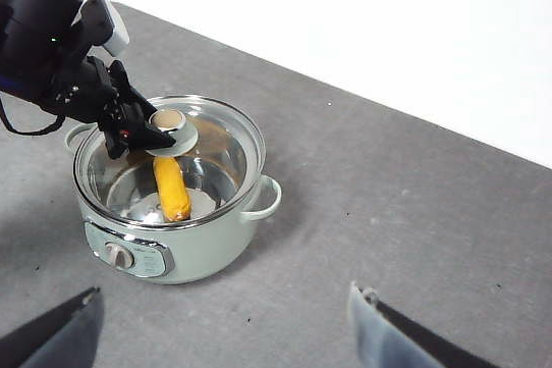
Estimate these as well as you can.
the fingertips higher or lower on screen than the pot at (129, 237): lower
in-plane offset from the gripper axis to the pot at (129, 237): left by 12cm / down by 15cm
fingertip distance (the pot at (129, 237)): 41cm
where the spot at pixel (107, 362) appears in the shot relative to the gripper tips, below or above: below
